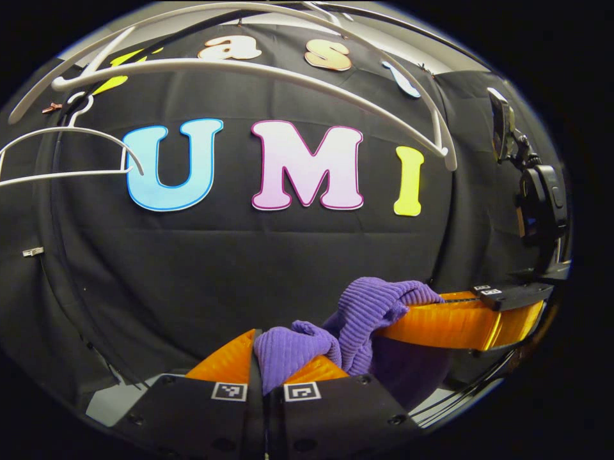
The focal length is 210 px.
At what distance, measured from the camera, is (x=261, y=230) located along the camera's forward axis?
1.780ft

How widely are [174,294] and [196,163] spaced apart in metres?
0.45

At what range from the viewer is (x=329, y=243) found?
23.53 inches

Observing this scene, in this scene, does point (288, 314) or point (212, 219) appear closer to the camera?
point (212, 219)

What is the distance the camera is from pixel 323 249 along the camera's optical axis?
0.60 metres

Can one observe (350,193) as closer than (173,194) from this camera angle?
No

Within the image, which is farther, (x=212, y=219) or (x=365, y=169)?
(x=365, y=169)

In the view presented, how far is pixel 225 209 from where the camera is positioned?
0.51m

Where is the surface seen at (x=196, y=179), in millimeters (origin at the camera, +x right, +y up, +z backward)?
(-291, 160, -477)

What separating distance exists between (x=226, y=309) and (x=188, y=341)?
244 millimetres

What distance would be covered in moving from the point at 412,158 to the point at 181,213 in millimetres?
813

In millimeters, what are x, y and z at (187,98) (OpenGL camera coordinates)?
(-336, 473, -424)

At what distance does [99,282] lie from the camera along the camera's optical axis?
41.6 centimetres

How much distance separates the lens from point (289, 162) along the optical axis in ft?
1.75

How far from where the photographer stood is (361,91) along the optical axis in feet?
1.88

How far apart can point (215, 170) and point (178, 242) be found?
0.25 metres

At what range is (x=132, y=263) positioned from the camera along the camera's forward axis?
17.72 inches
